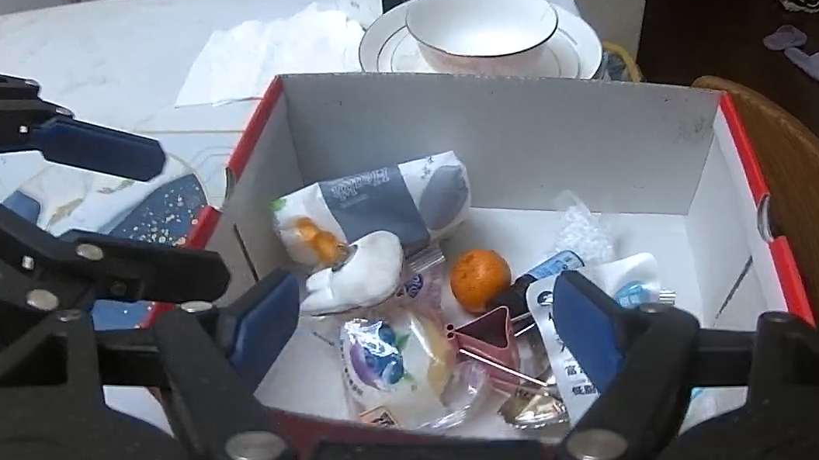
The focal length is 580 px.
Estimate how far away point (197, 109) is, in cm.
52.0
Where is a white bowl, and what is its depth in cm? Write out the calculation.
Position in the image: (477, 27)
Opposite edges: (406, 26), (555, 29)
Size in the image = √((555 - 406)² + (29 - 26)²) = 149 px
True size ≈ 11.4 cm
Distance from the camera = focal length · true size / size in the image = 580 · 11.4 / 149 = 44.4 cm
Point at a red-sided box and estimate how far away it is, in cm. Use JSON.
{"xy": [663, 160], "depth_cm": 35.6}
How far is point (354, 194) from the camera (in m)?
0.32
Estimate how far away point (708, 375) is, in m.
0.08
